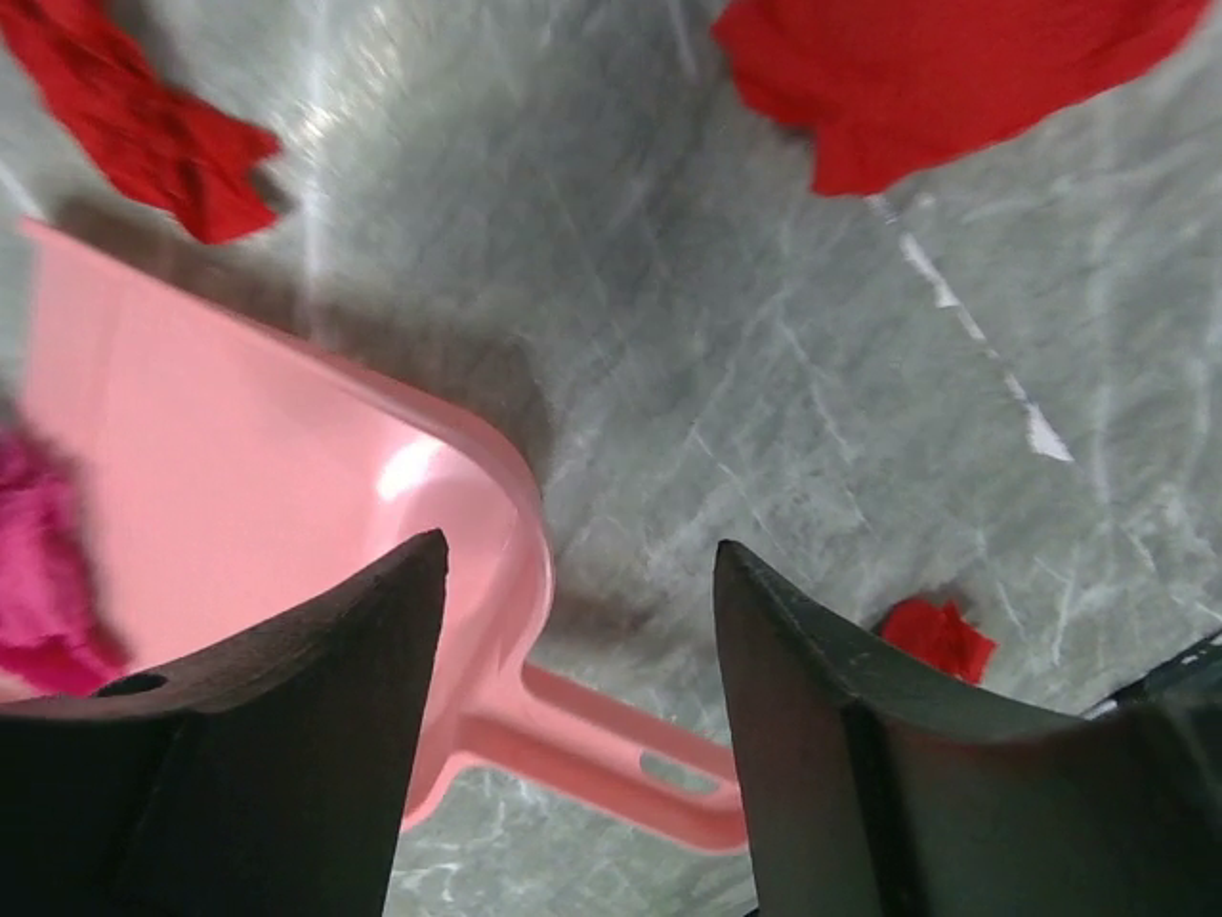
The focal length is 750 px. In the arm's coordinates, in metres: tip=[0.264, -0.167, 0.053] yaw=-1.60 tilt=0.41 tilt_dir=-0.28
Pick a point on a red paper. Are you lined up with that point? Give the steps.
Red paper: pixel (902, 85)
Where the gripper would land: (568, 453)
Offset right in the picture ~ 0.068 m
Offset up in the picture ~ 0.084 m
Picture right, in the arm's axes = (cos(yaw), sin(yaw)) = (cos(-1.60), sin(-1.60)) = (-0.029, -1.000)
Picture up, in the arm's axes = (-sin(yaw), cos(yaw)) = (1.000, -0.029)
Move = offset right * picture right + offset up * picture up = 0.068 * (-0.029, -1.000) + 0.084 * (1.000, -0.029) = (0.082, -0.070) m
New position = tip + move = (0.264, -0.167) + (0.082, -0.070) = (0.346, -0.237) m
Distance to move = sqrt(0.082**2 + (-0.070)**2) = 0.108 m
Lined up (within 0.02 m)? 0.108 >= 0.02, so no
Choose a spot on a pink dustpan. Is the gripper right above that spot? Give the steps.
Pink dustpan: pixel (252, 463)
Where the gripper would land: (568, 453)
Offset right in the picture ~ -0.076 m
Offset up in the picture ~ 0.002 m
Picture right, in the arm's axes = (cos(yaw), sin(yaw)) = (cos(-1.60), sin(-1.60)) = (-0.029, -1.000)
Picture up, in the arm's axes = (-sin(yaw), cos(yaw)) = (1.000, -0.029)
Move = offset right * picture right + offset up * picture up = -0.076 * (-0.029, -1.000) + 0.002 * (1.000, -0.029) = (0.004, 0.076) m
New position = tip + move = (0.264, -0.167) + (0.004, 0.076) = (0.268, -0.091) m
Distance to move = sqrt(0.004**2 + 0.076**2) = 0.076 m
Lined up (within 0.02 m)? 0.076 >= 0.02, so no
